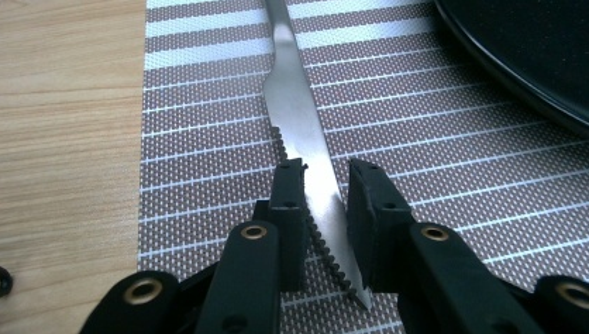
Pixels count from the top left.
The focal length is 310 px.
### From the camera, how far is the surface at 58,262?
approx. 10.7 cm

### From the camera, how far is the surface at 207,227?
approx. 11.3 cm

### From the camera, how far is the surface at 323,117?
approx. 13.2 cm

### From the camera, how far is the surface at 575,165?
approx. 12.4 cm

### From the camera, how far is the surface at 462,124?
approx. 13.3 cm

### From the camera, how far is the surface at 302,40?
approx. 15.5 cm

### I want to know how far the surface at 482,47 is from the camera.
approx. 11.6 cm

